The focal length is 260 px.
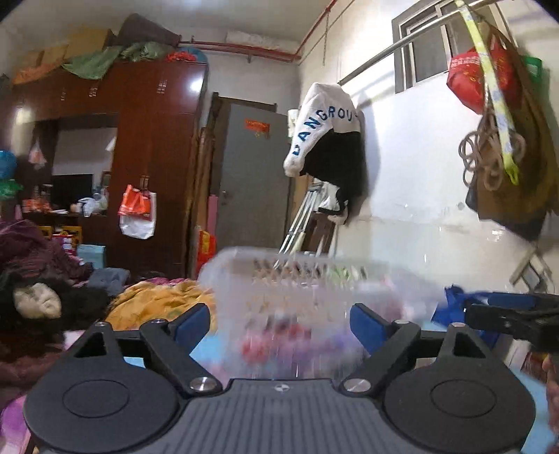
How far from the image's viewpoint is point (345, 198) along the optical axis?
1409 mm

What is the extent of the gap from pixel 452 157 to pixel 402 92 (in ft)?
1.640

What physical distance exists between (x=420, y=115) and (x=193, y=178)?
211.1cm

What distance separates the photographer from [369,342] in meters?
0.120

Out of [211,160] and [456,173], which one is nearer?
[456,173]

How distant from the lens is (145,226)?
6.849 feet

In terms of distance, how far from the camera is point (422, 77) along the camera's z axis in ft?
3.129

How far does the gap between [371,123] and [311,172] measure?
49.3cm

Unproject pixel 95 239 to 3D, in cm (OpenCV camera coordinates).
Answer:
(-173.4, -8.6, 200.8)

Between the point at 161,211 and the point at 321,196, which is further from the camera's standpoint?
the point at 161,211

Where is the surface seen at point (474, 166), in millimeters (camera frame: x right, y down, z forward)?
(512, -216, 516)

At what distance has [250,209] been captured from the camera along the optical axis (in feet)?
8.854

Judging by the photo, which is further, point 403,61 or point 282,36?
point 282,36

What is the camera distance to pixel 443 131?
0.816 m

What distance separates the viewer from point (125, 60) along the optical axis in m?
1.764

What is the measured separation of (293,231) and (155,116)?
166.5 cm

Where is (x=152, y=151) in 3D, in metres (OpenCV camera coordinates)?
(-1.157, -0.882, 2.045)

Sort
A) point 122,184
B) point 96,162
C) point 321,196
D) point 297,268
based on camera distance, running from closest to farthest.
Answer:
point 297,268, point 321,196, point 122,184, point 96,162

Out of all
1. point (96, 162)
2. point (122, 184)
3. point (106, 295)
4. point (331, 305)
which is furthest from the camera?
point (96, 162)

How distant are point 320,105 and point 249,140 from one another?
4.869 feet

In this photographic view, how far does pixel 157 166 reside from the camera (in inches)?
81.95

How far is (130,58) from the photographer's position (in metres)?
1.768

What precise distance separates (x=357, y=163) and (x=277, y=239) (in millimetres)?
1567
